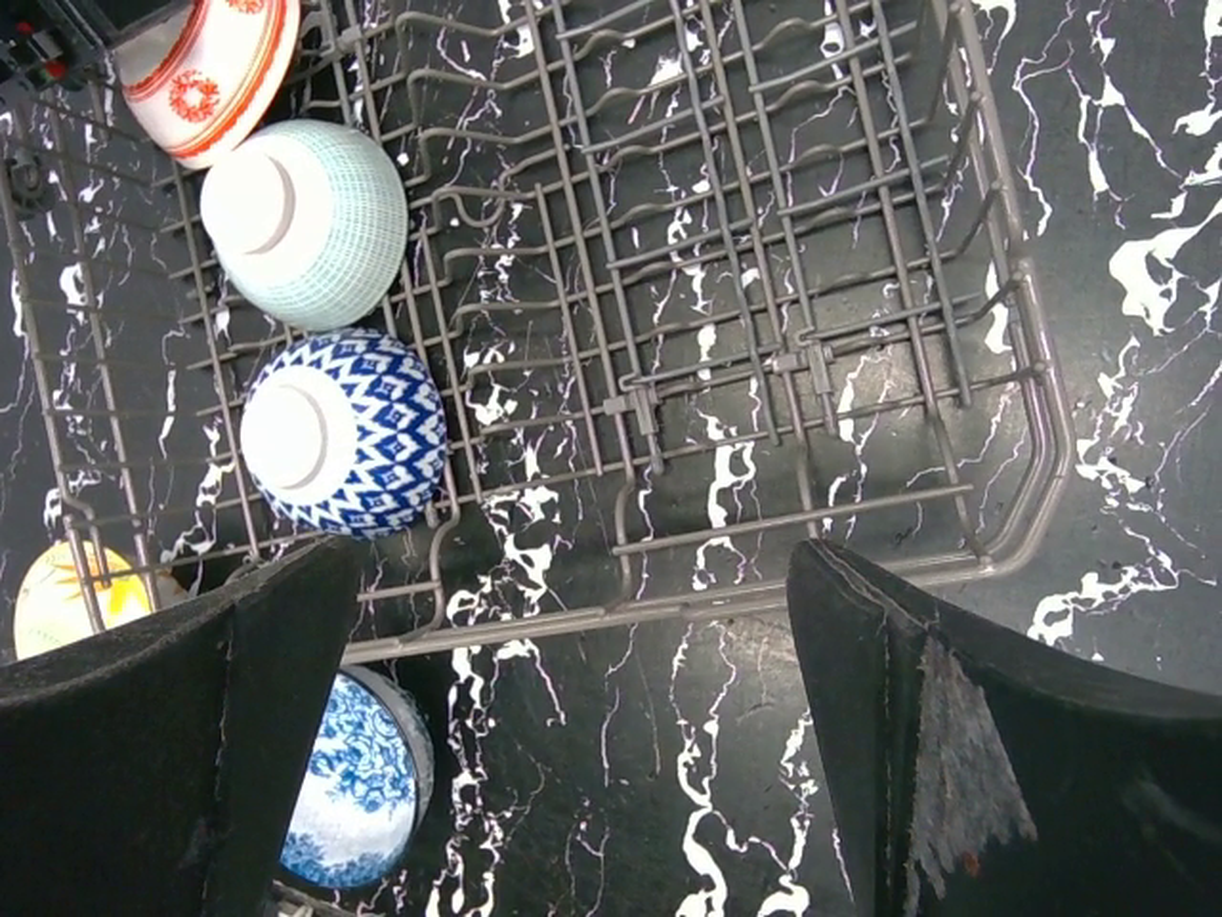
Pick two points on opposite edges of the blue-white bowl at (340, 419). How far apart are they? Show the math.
Real size: about 9.7 cm
Opposite edges: (241, 433), (443, 433)
Apparent size = 443 - 241 = 202 px
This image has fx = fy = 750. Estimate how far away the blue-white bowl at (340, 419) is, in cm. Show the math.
Depth = focal length * real size / apparent size = 750 * 9.7 / 202 = 36.0 cm
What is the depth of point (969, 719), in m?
0.080
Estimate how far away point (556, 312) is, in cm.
38.8
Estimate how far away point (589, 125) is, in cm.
37.5
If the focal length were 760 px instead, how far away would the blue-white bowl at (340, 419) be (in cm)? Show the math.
Depth = focal length * real size / apparent size = 760 * 9.7 / 202 = 36.5 cm
